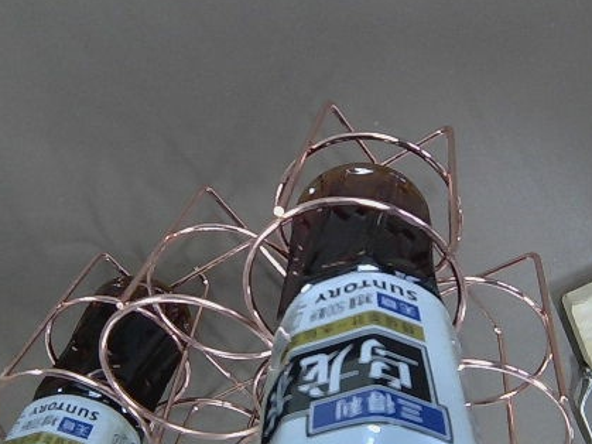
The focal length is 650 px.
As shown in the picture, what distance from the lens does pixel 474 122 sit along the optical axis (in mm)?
400

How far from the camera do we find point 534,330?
45.3cm

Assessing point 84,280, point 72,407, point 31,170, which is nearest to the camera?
point 72,407

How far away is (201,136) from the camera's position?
396mm

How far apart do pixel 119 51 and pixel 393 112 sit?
16.2cm

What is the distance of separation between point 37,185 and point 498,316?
0.313 meters

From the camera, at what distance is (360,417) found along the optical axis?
0.152 meters

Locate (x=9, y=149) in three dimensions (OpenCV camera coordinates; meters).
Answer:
(-0.169, -0.043, 0.394)

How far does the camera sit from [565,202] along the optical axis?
421 millimetres

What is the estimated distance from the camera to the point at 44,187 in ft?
1.320

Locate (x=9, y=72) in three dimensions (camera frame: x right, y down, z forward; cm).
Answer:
(-16.2, -8.4, 37.9)

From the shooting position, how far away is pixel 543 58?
0.389 metres

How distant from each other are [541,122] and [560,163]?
31 millimetres

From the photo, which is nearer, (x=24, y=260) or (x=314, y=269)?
(x=314, y=269)

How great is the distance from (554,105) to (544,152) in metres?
0.029

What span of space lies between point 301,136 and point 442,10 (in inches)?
4.27

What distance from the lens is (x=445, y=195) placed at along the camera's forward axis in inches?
16.35

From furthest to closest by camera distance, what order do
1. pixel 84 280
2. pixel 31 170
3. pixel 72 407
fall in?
pixel 84 280 → pixel 31 170 → pixel 72 407

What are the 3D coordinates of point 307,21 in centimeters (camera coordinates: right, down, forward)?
(0.7, -11.3, 37.6)

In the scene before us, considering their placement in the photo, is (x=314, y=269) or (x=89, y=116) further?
(x=89, y=116)

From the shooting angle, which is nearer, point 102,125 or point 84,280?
point 102,125

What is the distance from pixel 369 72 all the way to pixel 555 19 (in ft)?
0.370

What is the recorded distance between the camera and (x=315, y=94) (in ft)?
1.281
